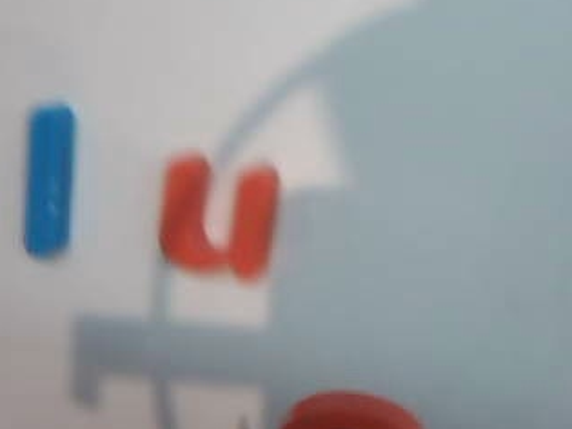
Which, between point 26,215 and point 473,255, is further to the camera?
point 26,215

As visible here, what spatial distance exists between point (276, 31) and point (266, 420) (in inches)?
3.06

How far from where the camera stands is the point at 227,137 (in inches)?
6.54

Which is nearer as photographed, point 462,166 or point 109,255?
point 462,166

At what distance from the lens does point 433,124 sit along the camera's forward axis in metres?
0.153

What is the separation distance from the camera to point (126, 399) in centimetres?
18.1

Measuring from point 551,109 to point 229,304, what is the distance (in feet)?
0.244

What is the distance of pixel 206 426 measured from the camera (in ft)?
0.580

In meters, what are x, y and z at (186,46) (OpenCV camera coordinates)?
(-0.020, -0.033, 0.166)

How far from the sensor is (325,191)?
16.1 cm

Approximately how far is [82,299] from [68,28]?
0.182 feet

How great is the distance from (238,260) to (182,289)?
0.047 feet

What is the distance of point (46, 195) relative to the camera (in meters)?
0.174

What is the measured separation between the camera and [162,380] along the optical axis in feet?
0.585

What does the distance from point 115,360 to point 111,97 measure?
0.054 meters

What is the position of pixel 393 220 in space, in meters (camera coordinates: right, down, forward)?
(0.020, 0.001, 0.158)

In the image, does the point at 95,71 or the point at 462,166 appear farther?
the point at 95,71

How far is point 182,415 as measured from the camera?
0.178 meters

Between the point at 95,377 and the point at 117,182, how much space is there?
1.62 inches

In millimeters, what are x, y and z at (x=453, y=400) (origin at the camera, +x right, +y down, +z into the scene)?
(32, 36, 159)

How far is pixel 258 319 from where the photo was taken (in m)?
0.170
